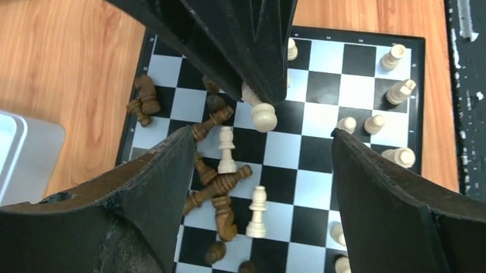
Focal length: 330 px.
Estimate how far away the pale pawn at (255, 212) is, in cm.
26.7
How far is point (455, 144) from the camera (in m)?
0.317
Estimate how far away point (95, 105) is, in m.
0.351
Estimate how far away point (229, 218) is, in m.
0.286
